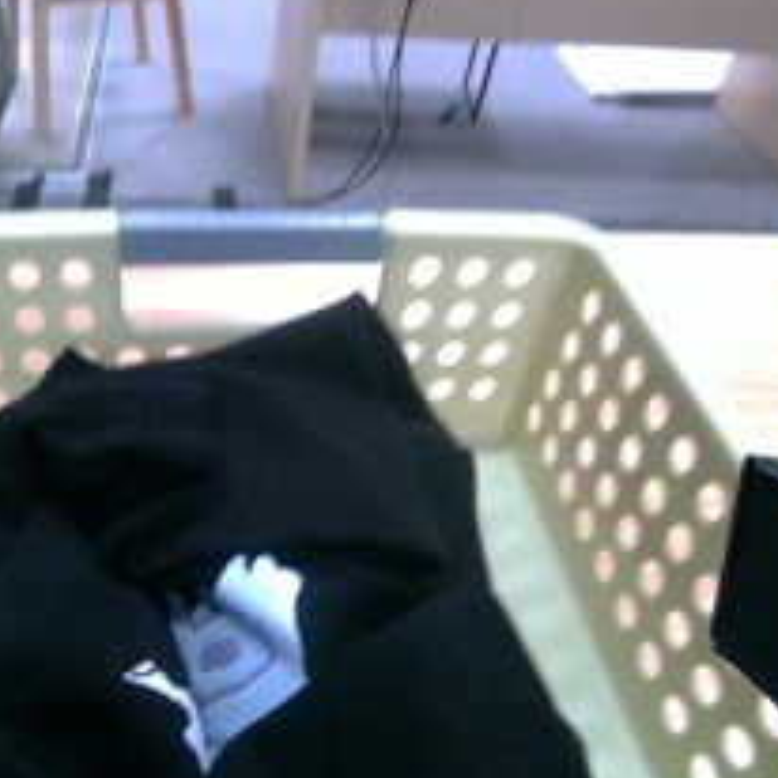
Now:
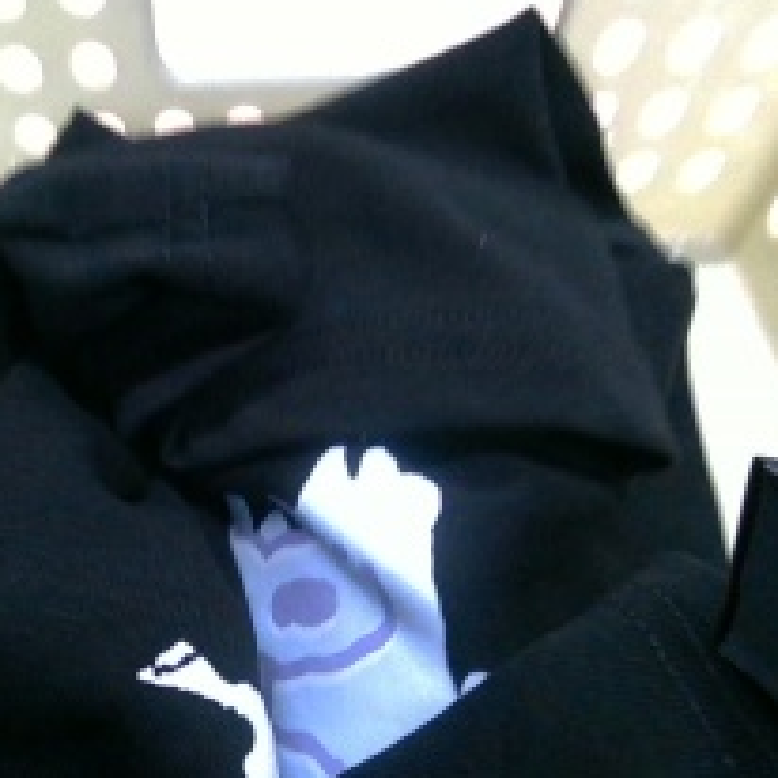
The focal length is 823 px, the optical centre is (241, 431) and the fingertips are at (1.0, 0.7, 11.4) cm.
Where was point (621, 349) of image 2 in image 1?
[412, 498]
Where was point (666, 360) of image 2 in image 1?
[450, 508]
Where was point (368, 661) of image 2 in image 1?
[259, 681]
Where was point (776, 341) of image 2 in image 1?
[539, 499]
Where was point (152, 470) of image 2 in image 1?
[122, 575]
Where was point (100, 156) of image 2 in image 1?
[98, 379]
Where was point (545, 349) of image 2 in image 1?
[364, 497]
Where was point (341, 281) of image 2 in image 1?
[241, 455]
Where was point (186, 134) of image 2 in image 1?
[141, 364]
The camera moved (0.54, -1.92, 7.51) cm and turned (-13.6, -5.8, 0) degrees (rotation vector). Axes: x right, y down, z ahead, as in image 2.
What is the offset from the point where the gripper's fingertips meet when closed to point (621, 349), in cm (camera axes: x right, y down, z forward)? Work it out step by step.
In image 1: (412, 498)
Lens distortion: small
Corrected for the turn = (412, 498) rotated by (13.6, 5.8, 0) degrees = (503, 300)
Shift in x = 503 - 621 = -118 px
Pixels from centre = 503 - 241 = 262 px
Depth = (focal length × move right - pixels from centre × move ahead) / shift = (823 × 0.54 - 262 × 7.51) / (-118) = (444.42 - 1967.62) / (-118) = -1523.2 / (-118) = 12.9 cm
Right of the camera = (x - centre x) × depth / focal length = (621 - 241) × 12.9 / 823 = 6.0 cm
Down from the camera = (y - centre y) × depth / focal length = (349 - 431) × 12.9 / 823 = -1.3 cm
From the fingertips = (right, down, depth) - fingertips = (6.0, -1.3, 12.9) - (1.0, 0.7, 11.4) = (5.0, -2.0, 1.5) cm
Would closing now pinch that exact spot? no
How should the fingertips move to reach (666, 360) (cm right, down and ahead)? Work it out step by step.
In image 1: (450, 508)
Lens distortion: small
Corrected for the turn = (450, 508) rotated by (13.6, 5.8, 0) degrees = (543, 311)
Shift in x = 543 - 666 = -123 px
Pixels from centre = 543 - 241 = 302 px
Depth = (focal length × move right - pixels from centre × move ahead) / shift = (823 × 0.54 - 302 × 7.51) / (-123) = (444.42 - 2268.02) / (-123) = -1823.6 / (-123) = 14.8 cm
Right of the camera = (x - centre x) × depth / focal length = (666 - 241) × 14.8 / 823 = 7.6 cm
Down from the camera = (y - centre y) × depth / focal length = (360 - 431) × 14.8 / 823 = -1.3 cm
From the fingertips = (right, down, depth) - fingertips = (7.6, -1.3, 14.8) - (1.0, 0.7, 11.4) = (6.6, -2.0, 3.4) cm
Would closing now pinch that exact spot? no
